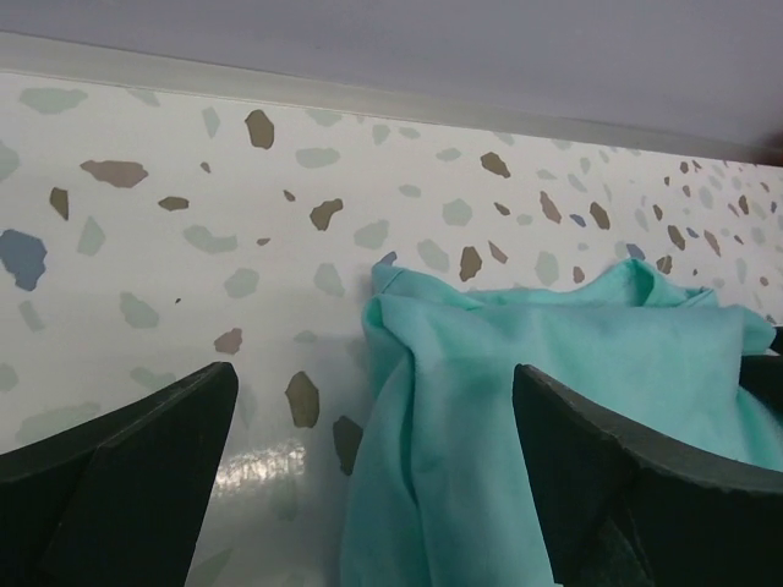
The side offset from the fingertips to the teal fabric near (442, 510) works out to 0.8 in to the right.
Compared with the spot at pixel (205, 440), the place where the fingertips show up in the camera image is higher.
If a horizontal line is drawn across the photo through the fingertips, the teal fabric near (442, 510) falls below it.
